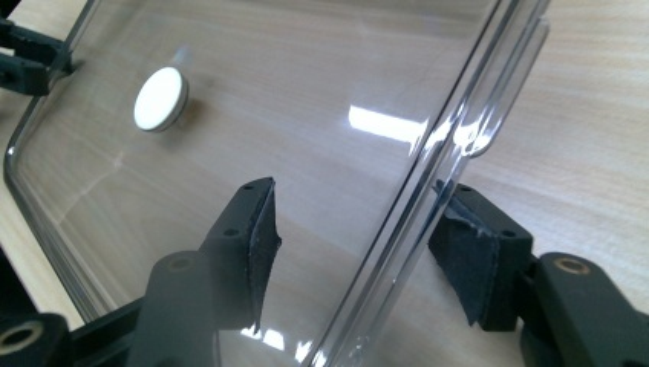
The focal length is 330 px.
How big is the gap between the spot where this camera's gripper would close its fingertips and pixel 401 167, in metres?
0.026

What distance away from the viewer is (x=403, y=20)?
0.148 m

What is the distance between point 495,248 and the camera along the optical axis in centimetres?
6.4

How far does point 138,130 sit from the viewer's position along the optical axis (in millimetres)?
204

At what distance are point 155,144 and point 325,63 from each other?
4.30 inches

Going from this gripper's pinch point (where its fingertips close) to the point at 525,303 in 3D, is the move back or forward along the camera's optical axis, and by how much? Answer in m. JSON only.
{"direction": "back", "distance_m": 0.049}

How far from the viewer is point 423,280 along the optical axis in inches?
4.23

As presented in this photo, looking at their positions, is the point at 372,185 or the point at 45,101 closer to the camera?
the point at 372,185

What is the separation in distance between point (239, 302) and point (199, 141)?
4.71 inches

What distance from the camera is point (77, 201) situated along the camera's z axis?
0.205m

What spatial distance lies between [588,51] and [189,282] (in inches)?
5.52

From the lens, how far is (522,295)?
64 millimetres

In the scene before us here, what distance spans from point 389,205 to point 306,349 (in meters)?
0.058

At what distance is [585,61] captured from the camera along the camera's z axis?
0.363 feet

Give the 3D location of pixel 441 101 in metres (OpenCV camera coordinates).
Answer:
(0.045, -0.031, 0.126)

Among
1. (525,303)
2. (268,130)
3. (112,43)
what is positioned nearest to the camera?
(525,303)

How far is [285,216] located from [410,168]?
0.054 m

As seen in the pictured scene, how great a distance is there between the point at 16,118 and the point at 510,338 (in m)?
0.382

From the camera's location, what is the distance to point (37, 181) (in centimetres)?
23.5

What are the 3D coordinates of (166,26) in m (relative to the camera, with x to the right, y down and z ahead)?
(-0.112, -0.111, 0.235)

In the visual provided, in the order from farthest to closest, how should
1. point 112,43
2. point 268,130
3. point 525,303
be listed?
point 112,43
point 268,130
point 525,303

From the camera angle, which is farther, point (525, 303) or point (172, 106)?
point (172, 106)

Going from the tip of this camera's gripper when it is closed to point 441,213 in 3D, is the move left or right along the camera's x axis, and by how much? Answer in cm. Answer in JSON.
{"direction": "right", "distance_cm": 2.1}

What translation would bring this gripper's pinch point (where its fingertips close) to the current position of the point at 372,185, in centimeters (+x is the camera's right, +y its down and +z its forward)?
(1.0, -0.6, 1.4)

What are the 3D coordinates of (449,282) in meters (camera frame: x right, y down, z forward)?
(0.038, 0.030, 0.102)

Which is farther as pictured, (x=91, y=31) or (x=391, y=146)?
(x=91, y=31)

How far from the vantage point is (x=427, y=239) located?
0.093 meters
